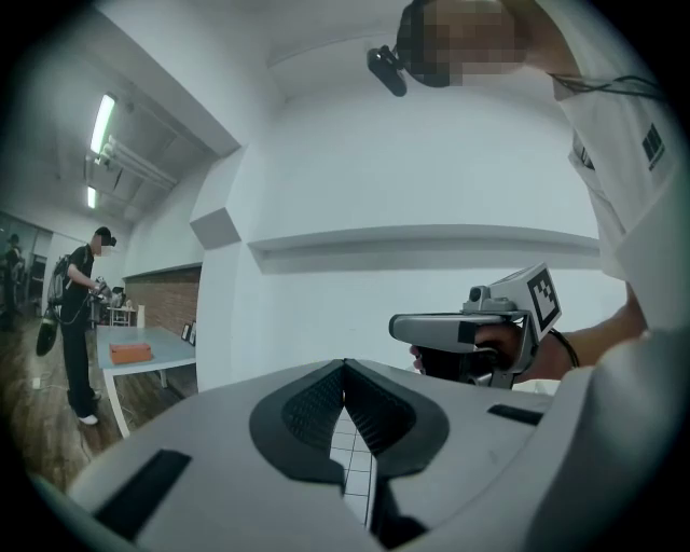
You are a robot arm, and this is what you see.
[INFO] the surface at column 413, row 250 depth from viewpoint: 75.0 centimeters.
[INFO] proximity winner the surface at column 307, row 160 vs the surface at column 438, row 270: The surface at column 438, row 270.
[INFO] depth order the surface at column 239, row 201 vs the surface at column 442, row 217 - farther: The surface at column 239, row 201.
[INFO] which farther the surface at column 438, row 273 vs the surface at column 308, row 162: The surface at column 308, row 162.
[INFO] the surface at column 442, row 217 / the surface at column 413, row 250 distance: 21.1 centimeters.
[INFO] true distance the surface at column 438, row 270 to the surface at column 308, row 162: 92.5 centimeters.
